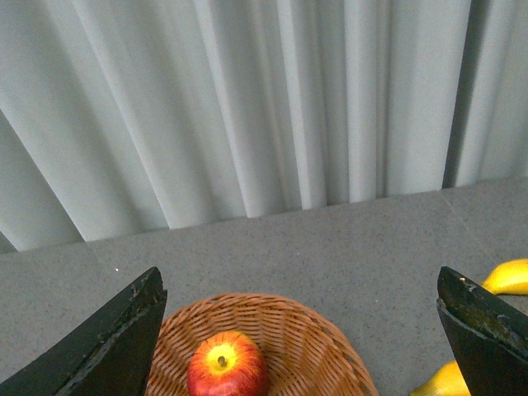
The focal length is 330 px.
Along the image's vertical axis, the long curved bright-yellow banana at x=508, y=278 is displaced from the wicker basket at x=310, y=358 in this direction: up.
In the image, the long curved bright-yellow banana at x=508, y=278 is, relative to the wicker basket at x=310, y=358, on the right.
